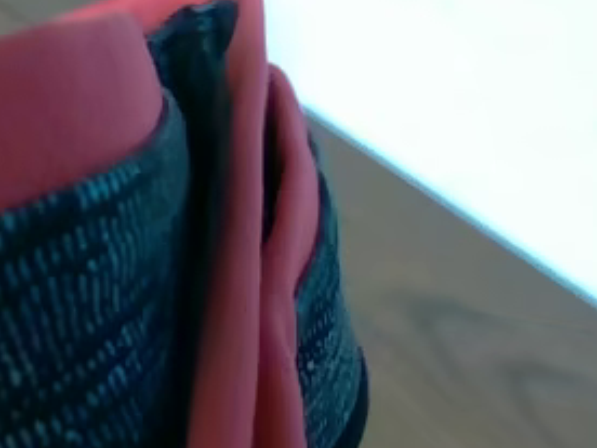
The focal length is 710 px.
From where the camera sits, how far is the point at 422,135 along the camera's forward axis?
1.771 ft

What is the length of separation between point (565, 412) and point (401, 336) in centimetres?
13.6

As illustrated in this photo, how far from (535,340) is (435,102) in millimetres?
193

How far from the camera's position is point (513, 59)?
466 millimetres

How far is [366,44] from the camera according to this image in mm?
501

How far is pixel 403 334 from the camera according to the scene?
511 millimetres

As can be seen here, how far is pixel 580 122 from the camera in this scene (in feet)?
1.57

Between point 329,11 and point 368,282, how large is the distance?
0.617ft

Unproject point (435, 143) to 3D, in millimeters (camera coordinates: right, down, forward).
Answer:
(96, -57, 540)

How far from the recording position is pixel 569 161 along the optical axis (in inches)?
19.84

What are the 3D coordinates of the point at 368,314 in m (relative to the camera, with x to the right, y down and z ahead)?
(0.047, 0.065, 0.507)

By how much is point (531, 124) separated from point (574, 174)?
0.158 ft

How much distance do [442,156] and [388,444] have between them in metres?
0.21

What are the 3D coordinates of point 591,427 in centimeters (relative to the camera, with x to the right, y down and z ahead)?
(21.0, 15.0, 53.9)

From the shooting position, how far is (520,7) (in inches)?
17.37

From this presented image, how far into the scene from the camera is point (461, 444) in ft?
1.61

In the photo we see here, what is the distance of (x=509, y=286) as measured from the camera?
566 millimetres

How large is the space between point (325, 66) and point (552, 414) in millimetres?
300
